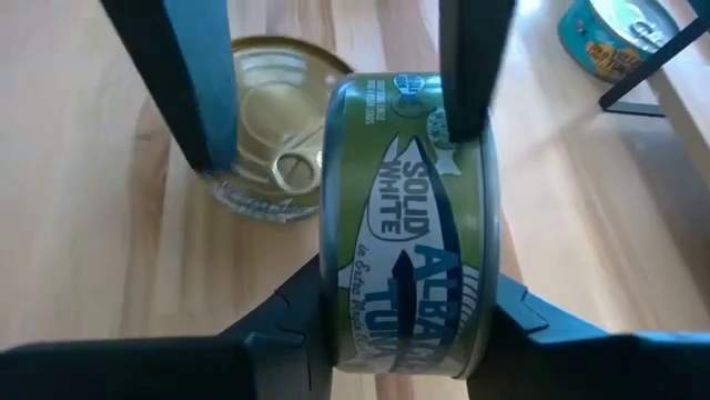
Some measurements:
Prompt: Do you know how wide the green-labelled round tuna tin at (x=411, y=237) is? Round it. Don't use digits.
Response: three centimetres

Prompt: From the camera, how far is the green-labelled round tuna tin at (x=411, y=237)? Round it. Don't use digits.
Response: seven centimetres

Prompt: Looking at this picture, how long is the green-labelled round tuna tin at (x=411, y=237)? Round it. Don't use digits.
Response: seven centimetres

